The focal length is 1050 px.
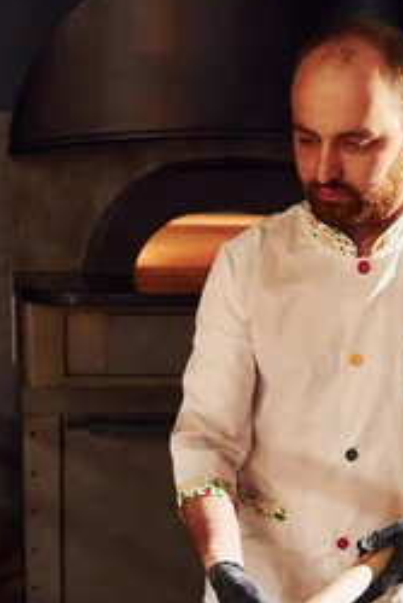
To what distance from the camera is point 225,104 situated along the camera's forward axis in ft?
7.84

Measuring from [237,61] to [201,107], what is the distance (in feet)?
0.40

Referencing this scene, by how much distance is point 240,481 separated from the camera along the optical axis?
1.70 m

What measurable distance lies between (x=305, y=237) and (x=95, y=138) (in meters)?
0.93

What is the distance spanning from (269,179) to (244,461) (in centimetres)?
129

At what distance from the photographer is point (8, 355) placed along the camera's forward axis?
427 cm

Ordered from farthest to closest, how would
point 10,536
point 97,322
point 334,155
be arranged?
point 10,536 → point 97,322 → point 334,155

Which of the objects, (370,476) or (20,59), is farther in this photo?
(20,59)

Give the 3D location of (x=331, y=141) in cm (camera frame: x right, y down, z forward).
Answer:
(18, -22, 150)

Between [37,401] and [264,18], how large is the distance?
3.23 feet

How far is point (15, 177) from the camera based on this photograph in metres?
2.56

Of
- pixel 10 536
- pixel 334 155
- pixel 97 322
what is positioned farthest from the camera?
pixel 10 536

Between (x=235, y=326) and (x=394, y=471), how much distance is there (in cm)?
33

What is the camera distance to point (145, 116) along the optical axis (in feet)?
7.89

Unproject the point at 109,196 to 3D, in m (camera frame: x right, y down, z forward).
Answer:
(-0.22, -0.24, 2.50)

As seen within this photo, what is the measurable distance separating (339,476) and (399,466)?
0.30 ft

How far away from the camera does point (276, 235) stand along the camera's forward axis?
166cm

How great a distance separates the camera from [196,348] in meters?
1.67

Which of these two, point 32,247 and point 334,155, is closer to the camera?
point 334,155

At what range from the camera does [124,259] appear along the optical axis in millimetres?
2601

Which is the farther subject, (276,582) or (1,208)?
(1,208)

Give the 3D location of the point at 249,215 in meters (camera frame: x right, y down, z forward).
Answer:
(0.13, -0.24, 3.04)

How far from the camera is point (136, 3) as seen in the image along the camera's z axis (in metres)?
2.42
